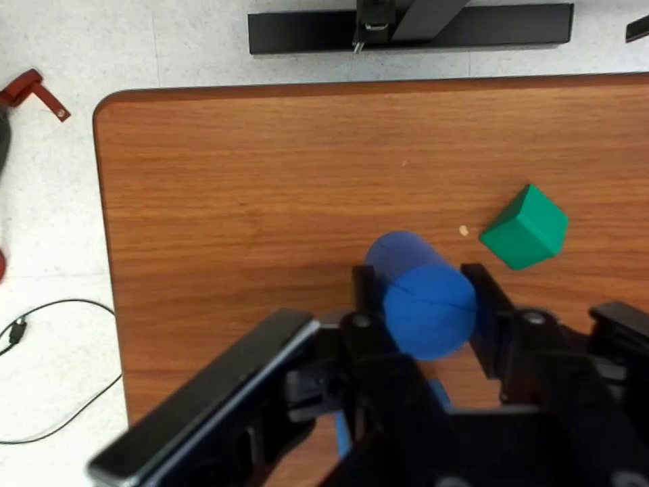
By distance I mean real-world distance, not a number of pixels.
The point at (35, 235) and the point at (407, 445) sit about 113 centimeters from each other.
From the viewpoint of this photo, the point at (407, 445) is 8 centimeters away.
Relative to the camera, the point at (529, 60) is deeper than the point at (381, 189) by 67 centimeters.
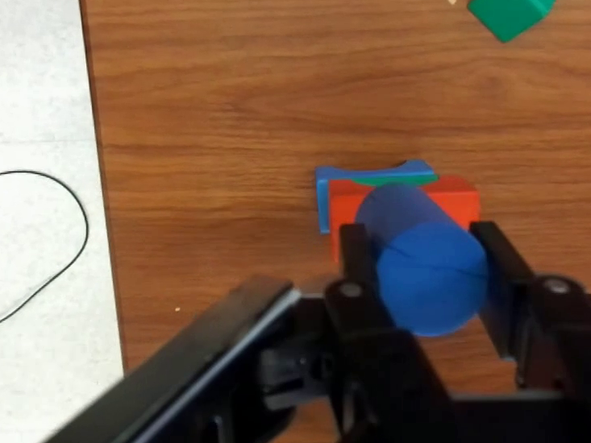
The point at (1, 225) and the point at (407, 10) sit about 106 centimeters from each other.
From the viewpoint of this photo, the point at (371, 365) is 10 centimeters away.
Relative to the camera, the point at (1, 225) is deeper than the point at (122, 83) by 84 centimeters.
